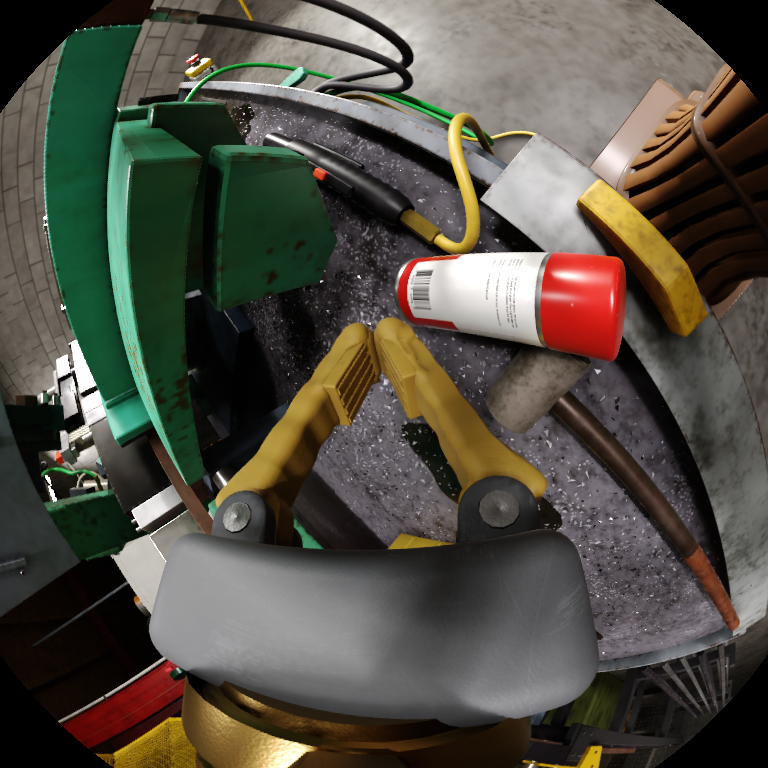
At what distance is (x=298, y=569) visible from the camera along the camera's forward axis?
0.130 feet

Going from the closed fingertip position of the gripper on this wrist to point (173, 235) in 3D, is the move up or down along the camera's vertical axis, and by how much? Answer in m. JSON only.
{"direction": "up", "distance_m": 0.060}

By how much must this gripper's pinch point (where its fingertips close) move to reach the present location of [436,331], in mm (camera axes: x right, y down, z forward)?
(59, -38, 163)

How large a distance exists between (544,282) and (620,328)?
0.187 feet

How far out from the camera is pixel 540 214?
0.160m

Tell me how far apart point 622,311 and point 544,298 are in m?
0.055

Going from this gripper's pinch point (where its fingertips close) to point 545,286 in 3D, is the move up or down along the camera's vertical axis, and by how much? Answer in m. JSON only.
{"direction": "up", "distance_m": 0.036}

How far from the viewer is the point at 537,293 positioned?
14.0 cm

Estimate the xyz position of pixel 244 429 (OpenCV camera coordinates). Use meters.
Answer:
(-0.251, 0.082, 0.462)

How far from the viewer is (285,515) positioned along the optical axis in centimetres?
7.2

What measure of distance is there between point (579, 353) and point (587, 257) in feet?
0.189

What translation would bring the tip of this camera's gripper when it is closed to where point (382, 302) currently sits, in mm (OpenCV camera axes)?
(1, -77, 187)

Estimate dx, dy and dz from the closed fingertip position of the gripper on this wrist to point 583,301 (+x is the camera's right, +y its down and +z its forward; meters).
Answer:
(0.107, -0.025, -0.016)

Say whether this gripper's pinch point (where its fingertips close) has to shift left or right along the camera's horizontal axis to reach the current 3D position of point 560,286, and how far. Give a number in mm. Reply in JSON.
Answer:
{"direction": "right", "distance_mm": 99}

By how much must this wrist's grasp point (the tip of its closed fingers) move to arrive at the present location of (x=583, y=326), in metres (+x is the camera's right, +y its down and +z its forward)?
(0.109, -0.012, -0.011)

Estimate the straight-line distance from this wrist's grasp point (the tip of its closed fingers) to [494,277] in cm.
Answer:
9.1

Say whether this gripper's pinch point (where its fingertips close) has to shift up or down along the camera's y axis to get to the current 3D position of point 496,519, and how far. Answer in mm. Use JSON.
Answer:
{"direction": "down", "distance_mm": 46}

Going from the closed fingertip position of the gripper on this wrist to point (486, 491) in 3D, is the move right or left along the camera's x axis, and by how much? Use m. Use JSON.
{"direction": "right", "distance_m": 0.025}

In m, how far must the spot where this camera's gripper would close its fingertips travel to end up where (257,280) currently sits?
0.122

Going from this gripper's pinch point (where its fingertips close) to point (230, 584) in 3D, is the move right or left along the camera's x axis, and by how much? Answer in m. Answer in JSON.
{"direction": "left", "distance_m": 0.025}
